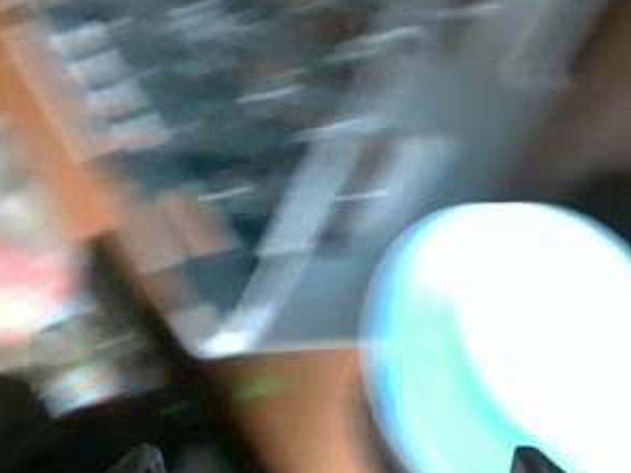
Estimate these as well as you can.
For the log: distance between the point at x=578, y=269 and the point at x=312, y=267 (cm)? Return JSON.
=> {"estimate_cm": 11.1}
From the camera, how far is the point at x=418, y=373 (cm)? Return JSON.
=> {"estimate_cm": 30.6}
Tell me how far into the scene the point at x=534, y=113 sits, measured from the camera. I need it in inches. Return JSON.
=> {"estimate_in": 11.3}
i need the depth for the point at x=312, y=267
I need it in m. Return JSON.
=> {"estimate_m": 0.277}
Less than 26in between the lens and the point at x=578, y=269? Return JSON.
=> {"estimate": true}
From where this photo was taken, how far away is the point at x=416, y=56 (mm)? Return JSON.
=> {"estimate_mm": 230}
